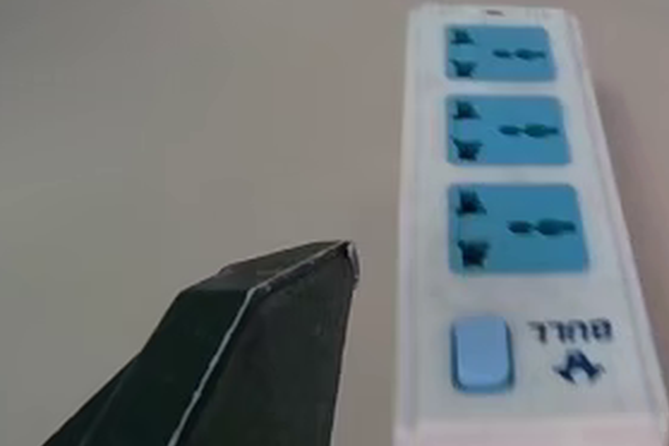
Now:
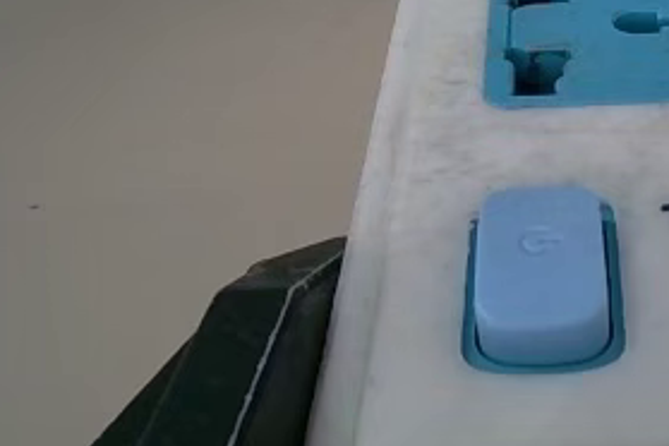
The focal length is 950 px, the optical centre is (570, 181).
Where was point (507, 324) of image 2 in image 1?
moved
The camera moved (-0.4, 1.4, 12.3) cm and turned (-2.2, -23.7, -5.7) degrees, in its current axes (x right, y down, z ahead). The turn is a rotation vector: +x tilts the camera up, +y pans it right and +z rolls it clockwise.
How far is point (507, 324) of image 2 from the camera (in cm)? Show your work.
Same point in image 1: it moved, so can't triangulate
Depth ≈ 7.1 cm
